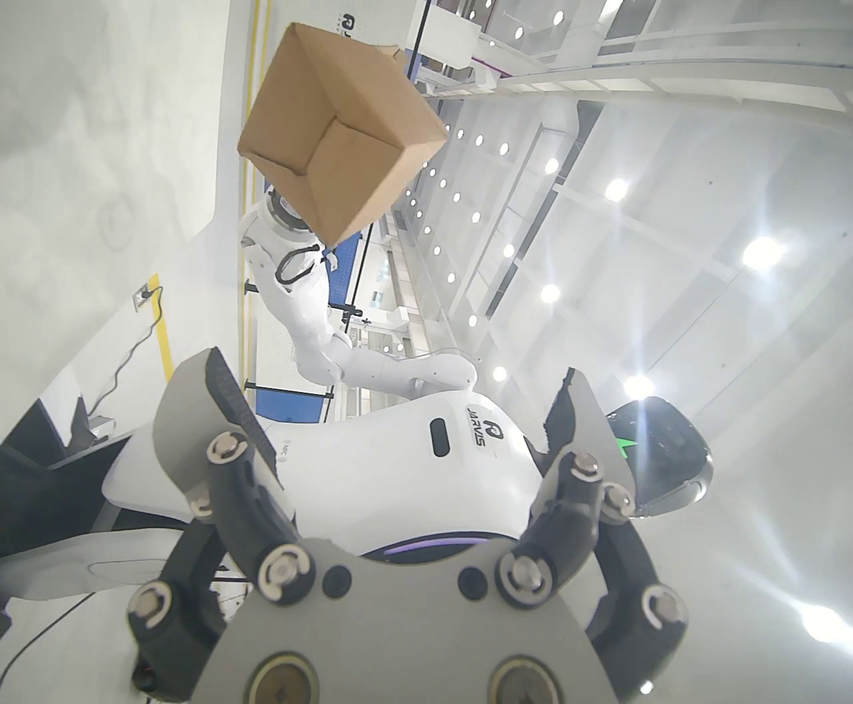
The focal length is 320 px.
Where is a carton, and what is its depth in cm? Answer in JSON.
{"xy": [340, 143], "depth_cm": 17.6}
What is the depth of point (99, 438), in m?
1.187
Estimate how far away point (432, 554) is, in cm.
39.4
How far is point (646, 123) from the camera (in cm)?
380.7
